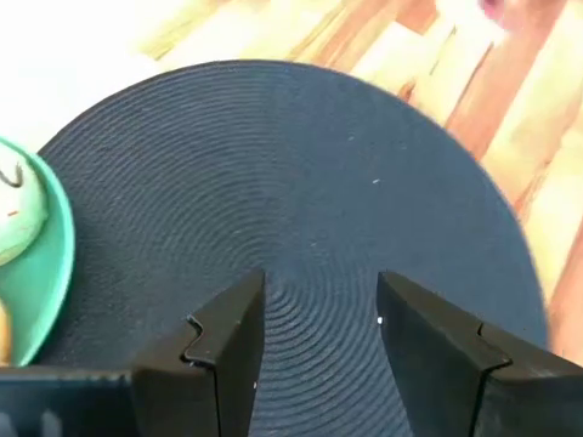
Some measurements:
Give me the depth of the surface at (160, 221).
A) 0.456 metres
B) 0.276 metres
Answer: B)
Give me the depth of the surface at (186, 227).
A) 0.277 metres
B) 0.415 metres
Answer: A)
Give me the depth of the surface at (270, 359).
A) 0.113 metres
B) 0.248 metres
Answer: B)
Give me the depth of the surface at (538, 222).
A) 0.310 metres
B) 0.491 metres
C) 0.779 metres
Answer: A)
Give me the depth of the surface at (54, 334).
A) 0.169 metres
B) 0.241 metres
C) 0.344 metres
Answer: B)
